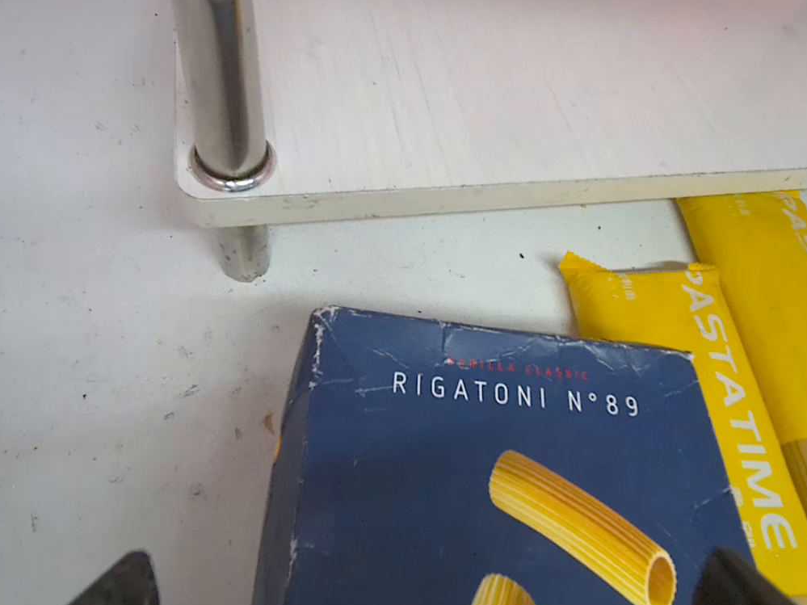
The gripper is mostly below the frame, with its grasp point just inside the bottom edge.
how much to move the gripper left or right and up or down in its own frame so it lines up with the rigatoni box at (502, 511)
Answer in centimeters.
2.5 cm to the right / 4.2 cm down.
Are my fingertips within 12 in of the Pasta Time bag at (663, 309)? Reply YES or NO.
YES
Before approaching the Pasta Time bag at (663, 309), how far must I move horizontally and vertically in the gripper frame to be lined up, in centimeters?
11.9 cm to the right / 4.3 cm down.
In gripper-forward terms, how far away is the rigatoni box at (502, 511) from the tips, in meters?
About 0.053 m.
